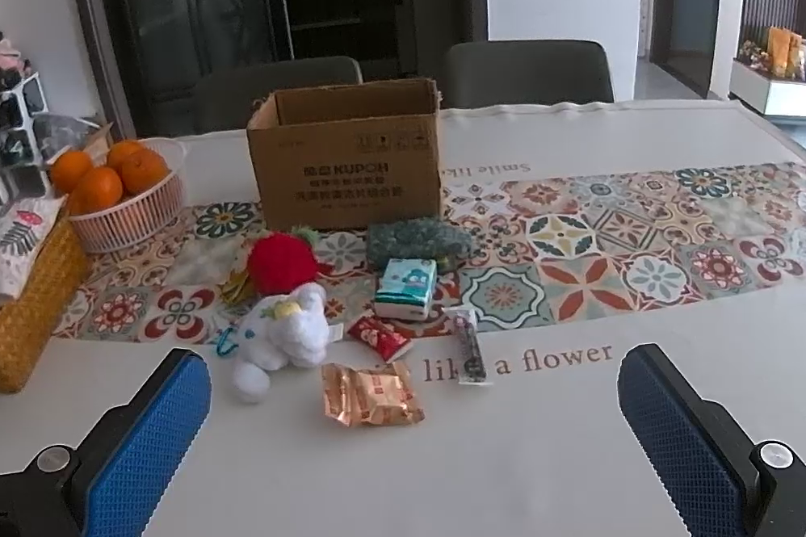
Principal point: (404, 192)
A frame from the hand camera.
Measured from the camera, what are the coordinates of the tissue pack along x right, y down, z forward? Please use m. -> (-0.009, 0.084, 0.503)
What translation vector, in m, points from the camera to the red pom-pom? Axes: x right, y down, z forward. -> (-0.138, 0.058, 0.516)
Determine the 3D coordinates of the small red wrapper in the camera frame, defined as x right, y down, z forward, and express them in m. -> (-0.031, 0.125, 0.463)
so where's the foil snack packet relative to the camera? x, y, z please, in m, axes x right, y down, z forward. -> (-0.034, 0.155, 0.391)
